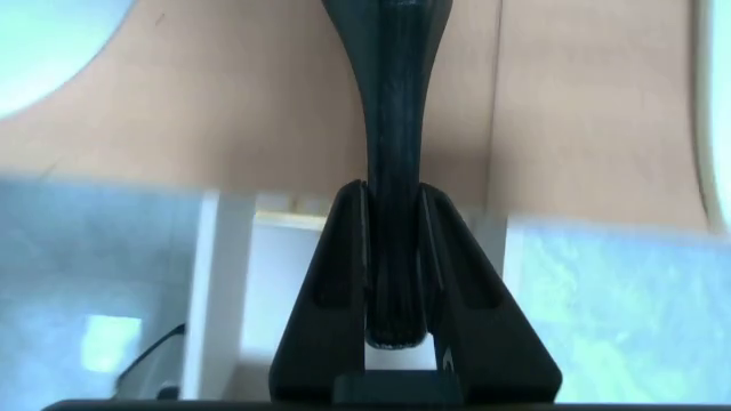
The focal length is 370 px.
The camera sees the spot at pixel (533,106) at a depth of 16 cm.
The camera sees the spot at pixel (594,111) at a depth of 16 cm.
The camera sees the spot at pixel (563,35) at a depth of 17 cm.
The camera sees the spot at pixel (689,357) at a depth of 92 cm.
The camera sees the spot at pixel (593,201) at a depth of 16 cm.
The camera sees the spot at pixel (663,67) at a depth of 16 cm.
